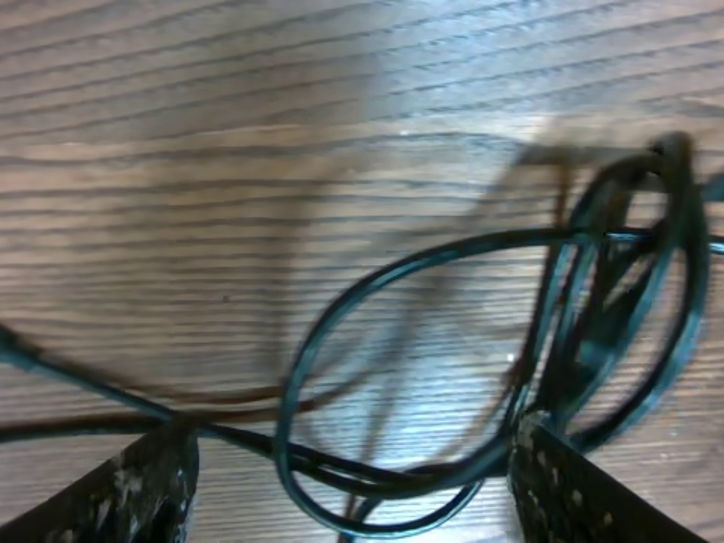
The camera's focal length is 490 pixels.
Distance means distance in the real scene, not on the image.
Operator: Estimate the distance that separates pixel [138, 293] and pixel [151, 501].
Robot: 10.1 centimeters
Operator: What is the depth value of pixel [391, 290]?
Robot: Estimated at 16.5 centimeters.
Operator: Which is farther away in this picture, pixel [649, 260] or pixel [151, 501]?
Robot: Pixel [649, 260] is farther.
